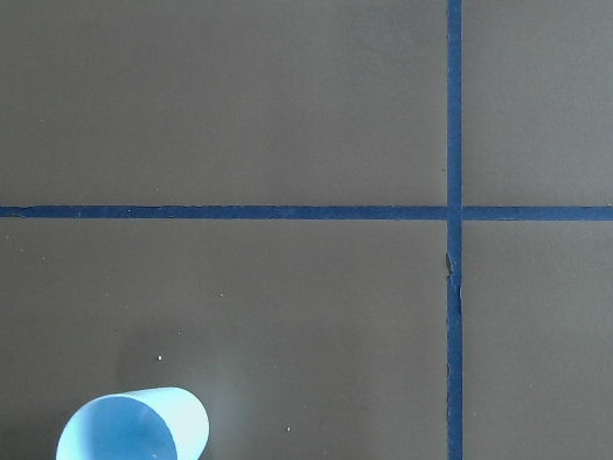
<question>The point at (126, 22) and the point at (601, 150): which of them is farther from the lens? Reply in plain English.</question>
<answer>The point at (126, 22), I'd say.</answer>
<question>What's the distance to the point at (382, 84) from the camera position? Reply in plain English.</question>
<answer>The camera is 40.3 cm from the point at (382, 84).</answer>
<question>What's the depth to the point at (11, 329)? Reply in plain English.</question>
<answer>42.7 cm from the camera.</answer>
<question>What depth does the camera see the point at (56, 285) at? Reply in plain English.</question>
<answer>Close to 42.5 cm.</answer>
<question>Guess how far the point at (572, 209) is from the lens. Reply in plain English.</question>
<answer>It's 37.5 cm away.</answer>
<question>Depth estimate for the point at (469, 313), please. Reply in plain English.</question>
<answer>That's 37.8 cm.</answer>
